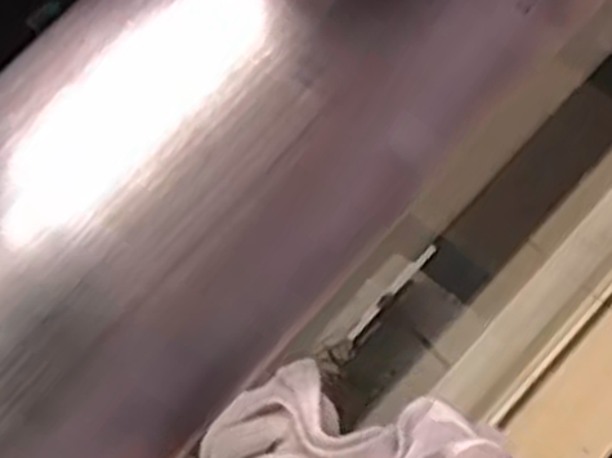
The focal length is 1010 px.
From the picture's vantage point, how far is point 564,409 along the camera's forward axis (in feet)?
3.55

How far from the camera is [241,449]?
45.1cm

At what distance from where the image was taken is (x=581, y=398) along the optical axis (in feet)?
3.54

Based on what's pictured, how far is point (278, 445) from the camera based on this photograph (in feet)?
1.45
